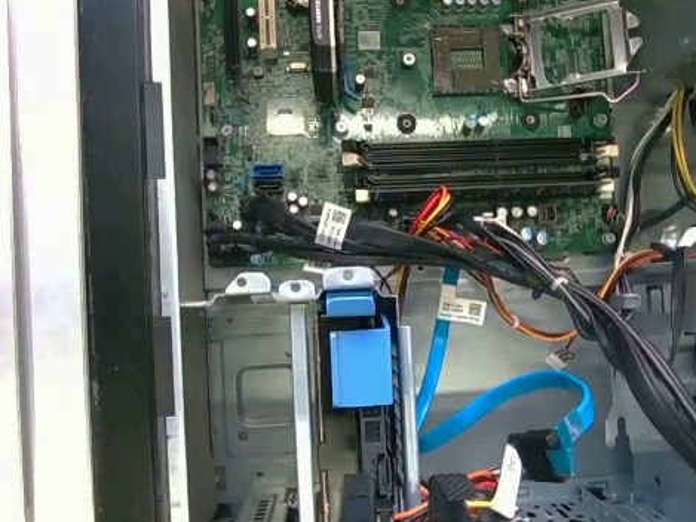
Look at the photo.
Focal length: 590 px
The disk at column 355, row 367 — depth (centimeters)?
20.3
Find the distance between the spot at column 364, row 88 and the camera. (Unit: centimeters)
34.8
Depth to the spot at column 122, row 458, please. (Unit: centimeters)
18.2
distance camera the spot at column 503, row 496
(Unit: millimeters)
214
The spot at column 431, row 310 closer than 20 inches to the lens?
yes
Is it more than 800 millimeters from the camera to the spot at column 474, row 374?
no
